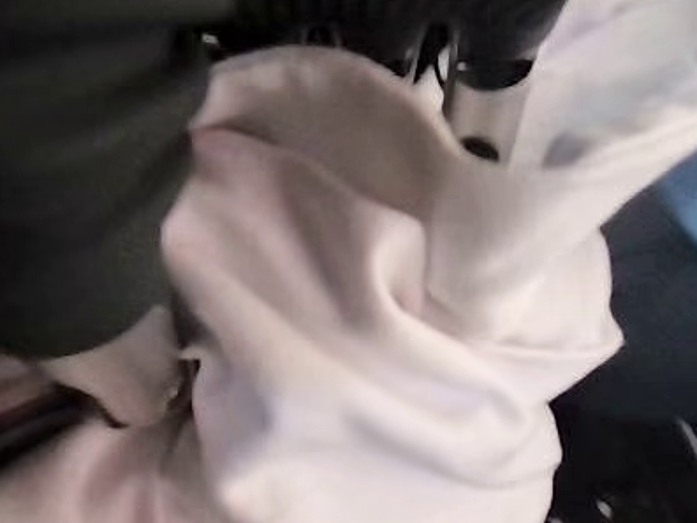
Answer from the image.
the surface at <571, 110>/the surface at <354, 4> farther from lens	the surface at <571, 110>
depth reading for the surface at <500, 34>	82 millimeters
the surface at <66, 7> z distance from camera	47 millimeters
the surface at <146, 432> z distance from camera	98 millimeters
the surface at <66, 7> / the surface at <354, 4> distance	37 millimeters
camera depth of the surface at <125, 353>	83 millimeters
